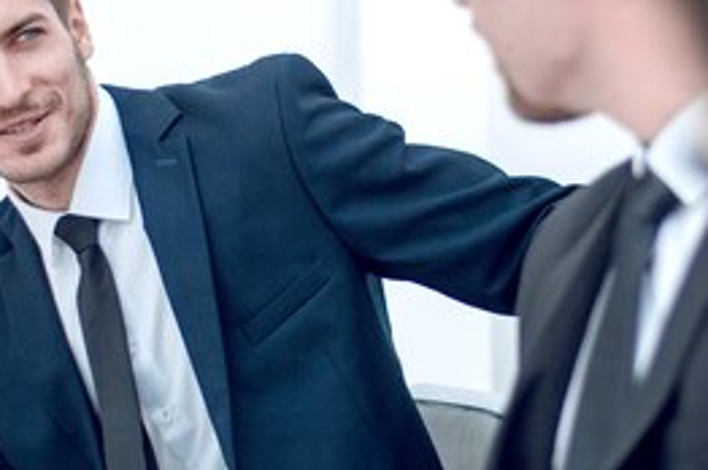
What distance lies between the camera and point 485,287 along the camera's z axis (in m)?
2.20

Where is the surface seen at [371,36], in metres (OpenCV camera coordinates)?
(0.03, -0.33, 3.24)

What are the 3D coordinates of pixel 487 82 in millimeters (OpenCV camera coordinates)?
(225, -257, 3308)

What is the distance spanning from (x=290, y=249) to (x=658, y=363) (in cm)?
106

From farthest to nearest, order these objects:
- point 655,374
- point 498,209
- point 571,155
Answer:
point 571,155 → point 498,209 → point 655,374

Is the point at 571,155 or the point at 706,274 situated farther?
the point at 571,155

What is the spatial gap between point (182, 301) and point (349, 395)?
0.22m

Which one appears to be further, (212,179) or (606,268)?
(212,179)

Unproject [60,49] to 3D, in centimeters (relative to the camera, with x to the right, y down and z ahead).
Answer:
(-37, -23, 246)

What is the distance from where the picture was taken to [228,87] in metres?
2.45

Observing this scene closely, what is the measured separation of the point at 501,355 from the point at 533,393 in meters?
1.74

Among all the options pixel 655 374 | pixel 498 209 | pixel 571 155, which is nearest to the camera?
pixel 655 374

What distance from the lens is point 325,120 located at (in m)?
2.36

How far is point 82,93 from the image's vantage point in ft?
7.99

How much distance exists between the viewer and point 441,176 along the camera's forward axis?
89.3 inches

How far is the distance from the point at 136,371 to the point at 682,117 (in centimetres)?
109

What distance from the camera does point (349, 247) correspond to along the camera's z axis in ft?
7.71

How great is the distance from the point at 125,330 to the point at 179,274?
0.09m

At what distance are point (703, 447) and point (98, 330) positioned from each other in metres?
1.15

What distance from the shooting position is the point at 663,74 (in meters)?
1.43

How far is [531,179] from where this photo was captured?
2.25 meters

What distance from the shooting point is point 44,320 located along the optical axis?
2.35m
